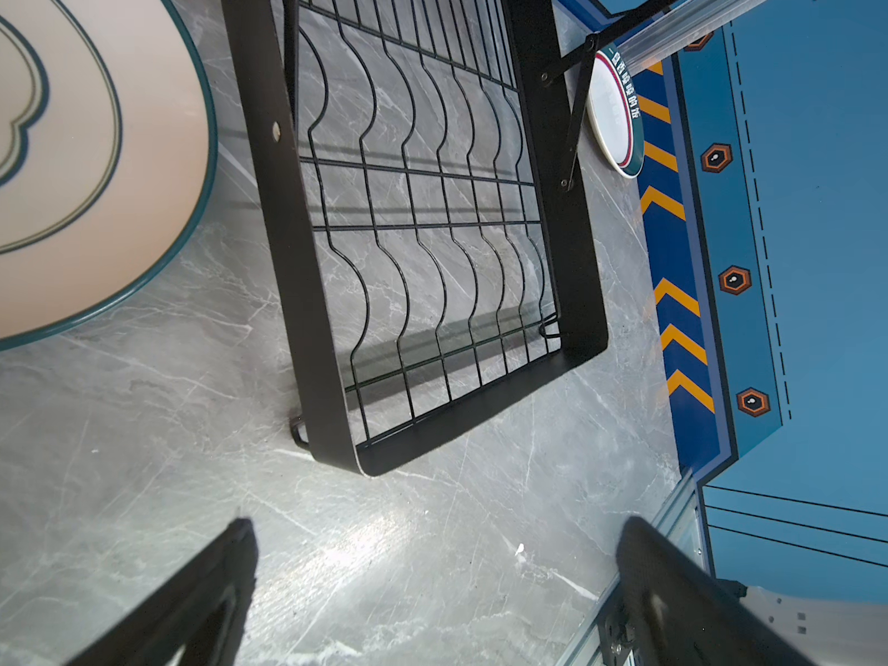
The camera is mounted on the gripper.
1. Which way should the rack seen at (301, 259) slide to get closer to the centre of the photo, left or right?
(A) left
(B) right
B
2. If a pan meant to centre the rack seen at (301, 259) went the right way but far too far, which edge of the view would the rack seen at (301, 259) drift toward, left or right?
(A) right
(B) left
A
